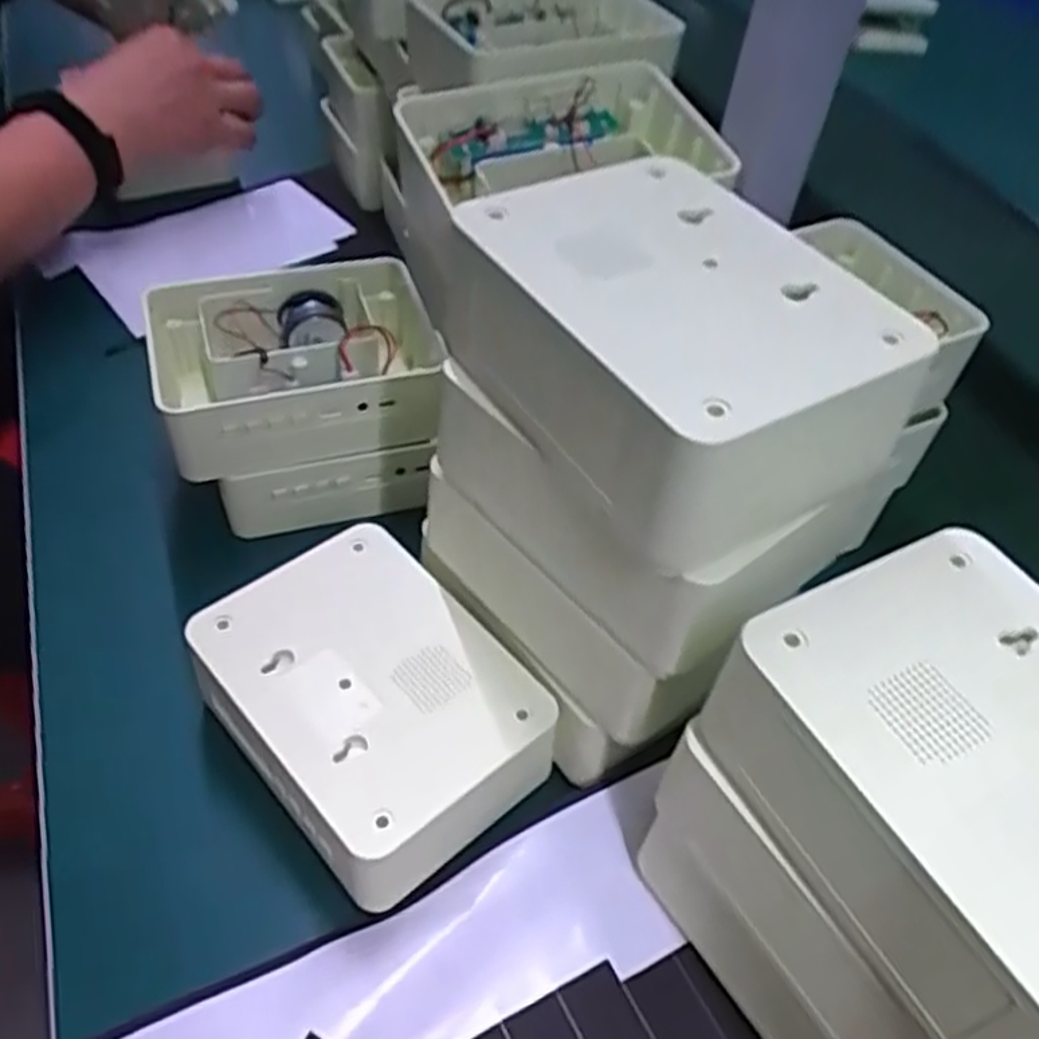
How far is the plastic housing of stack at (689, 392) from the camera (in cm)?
30.8
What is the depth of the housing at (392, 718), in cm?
39.6
